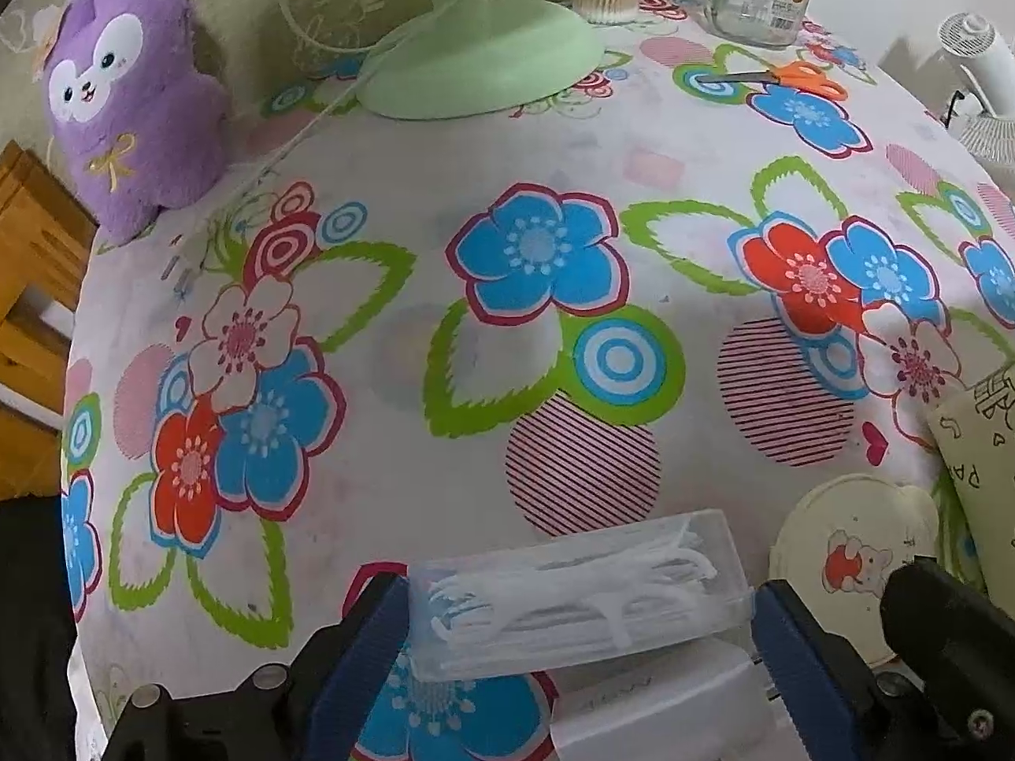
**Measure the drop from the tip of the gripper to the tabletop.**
3.2 cm

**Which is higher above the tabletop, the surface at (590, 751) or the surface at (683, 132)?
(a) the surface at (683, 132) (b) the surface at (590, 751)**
(b) the surface at (590, 751)

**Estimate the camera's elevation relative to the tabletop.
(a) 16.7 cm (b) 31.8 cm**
(a) 16.7 cm

